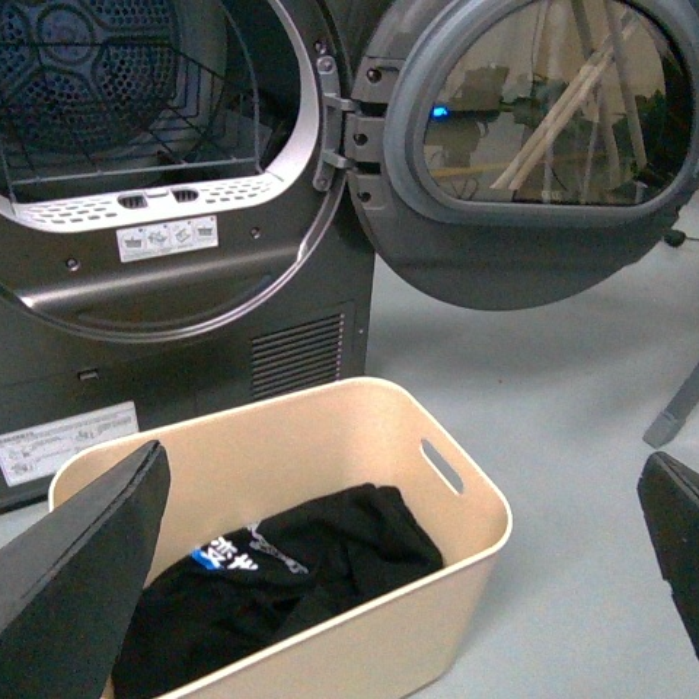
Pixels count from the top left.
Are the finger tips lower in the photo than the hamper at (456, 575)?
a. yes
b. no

b

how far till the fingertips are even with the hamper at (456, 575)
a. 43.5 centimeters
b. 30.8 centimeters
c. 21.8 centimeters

c

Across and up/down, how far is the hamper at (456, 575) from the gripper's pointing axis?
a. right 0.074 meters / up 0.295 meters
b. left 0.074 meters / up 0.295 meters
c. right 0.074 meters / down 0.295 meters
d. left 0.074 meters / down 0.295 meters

c

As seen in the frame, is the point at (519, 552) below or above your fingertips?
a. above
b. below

b

